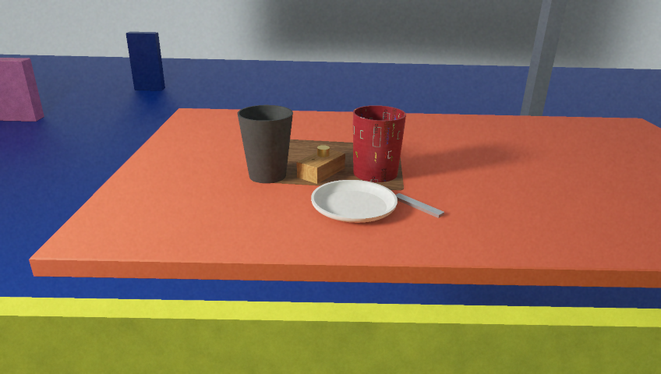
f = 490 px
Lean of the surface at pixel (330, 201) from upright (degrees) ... 90
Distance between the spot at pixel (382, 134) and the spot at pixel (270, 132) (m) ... 0.182
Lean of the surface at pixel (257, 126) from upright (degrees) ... 7
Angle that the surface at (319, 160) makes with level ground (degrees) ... 1
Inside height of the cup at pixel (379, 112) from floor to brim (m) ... 0.106
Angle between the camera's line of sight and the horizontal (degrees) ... 25
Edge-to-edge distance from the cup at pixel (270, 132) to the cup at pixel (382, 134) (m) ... 0.102
